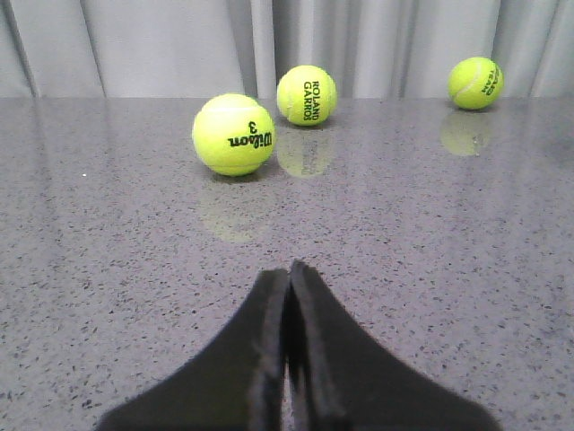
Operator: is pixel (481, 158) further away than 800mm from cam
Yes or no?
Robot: No.
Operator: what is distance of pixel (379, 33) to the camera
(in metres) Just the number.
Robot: 0.611
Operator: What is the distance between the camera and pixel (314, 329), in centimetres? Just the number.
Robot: 8.5
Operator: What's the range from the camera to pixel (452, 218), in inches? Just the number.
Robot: 12.4
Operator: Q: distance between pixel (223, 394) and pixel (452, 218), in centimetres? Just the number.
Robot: 28.3
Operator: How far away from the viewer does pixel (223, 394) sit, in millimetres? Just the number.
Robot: 63
